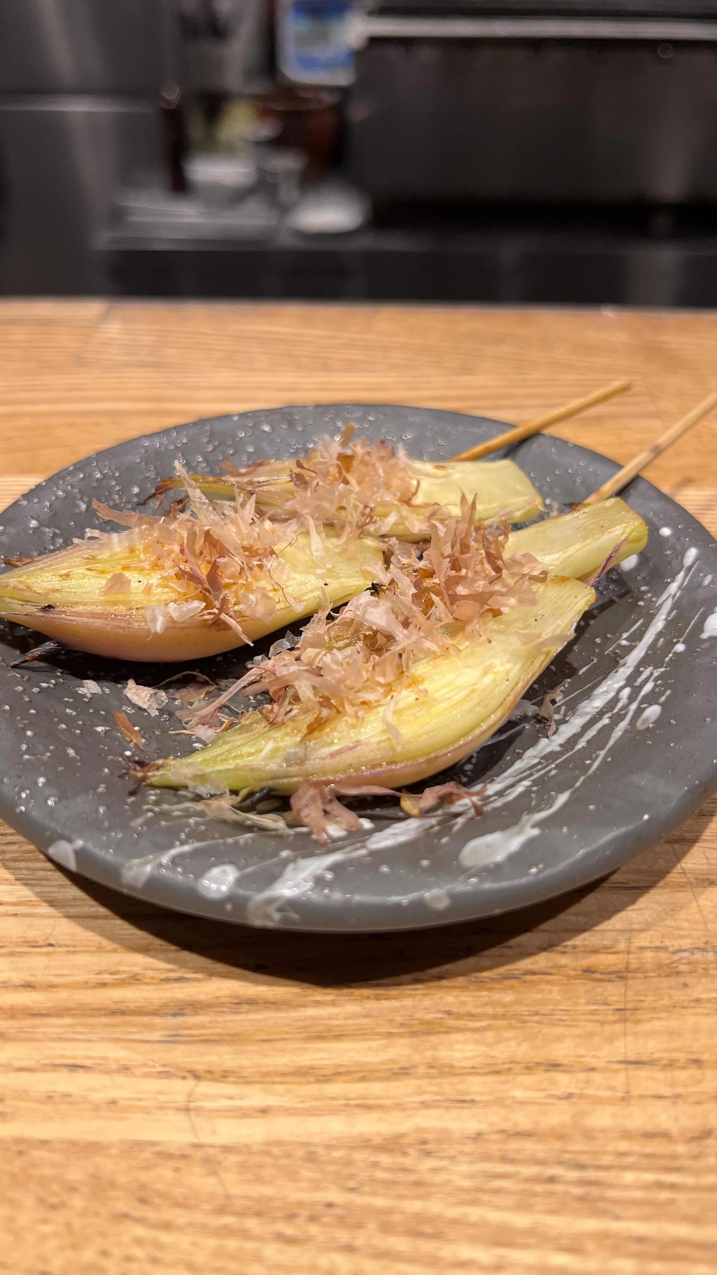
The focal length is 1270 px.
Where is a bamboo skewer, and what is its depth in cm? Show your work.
Location: (542, 422)
Edge pixels: (452, 459), (630, 381)
Span in pixels = sqrt((630 - 452)**2 + (459 - 381)**2) = 194 px
Real span ~ 4.9 cm
Distance = focal length * real span / span in pixels = 1270 * 4.9 / 194 = 32.1 cm
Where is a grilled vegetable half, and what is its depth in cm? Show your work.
Location: (411, 719)
Edge pixels: (155, 784), (591, 601)
Span in pixels = sqrt((591 - 155)**2 + (784 - 601)**2) = 473 px
Real span ~ 8.8 cm
Distance = focal length * real span / span in pixels = 1270 * 8.8 / 473 = 23.6 cm
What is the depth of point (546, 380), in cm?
41.5
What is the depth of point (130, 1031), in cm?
21.5
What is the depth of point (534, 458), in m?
0.324
